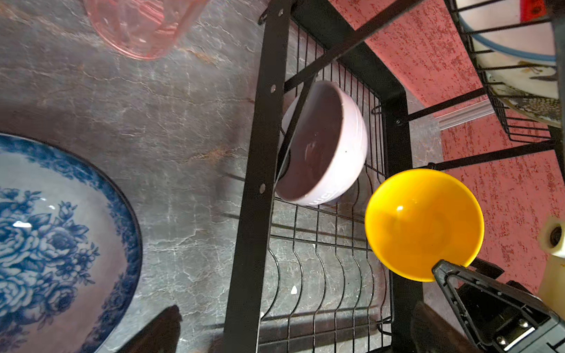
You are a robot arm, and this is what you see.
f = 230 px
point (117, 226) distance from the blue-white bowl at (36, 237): 4.9 cm
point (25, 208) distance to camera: 14.8 cm
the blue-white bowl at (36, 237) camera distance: 15.1 cm
